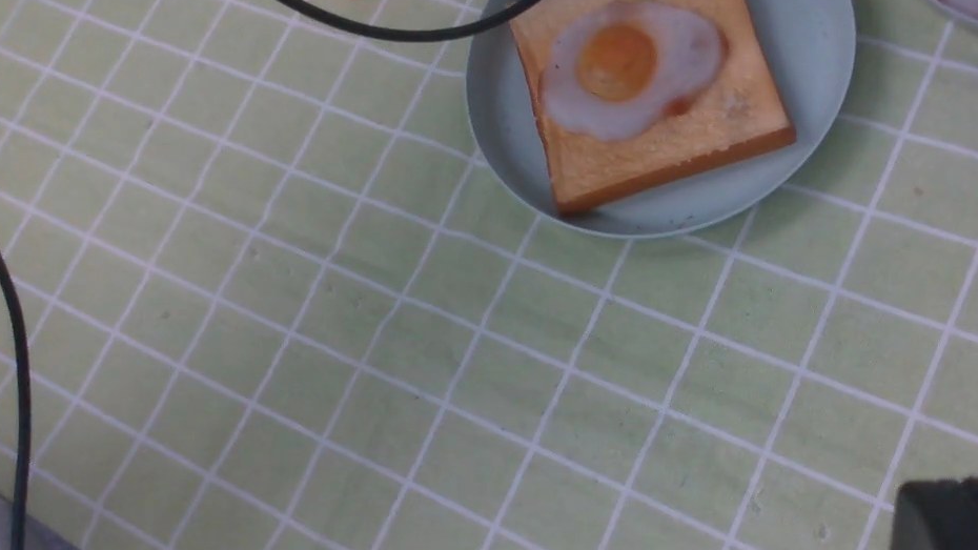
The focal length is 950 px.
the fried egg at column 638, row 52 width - 89 mm.
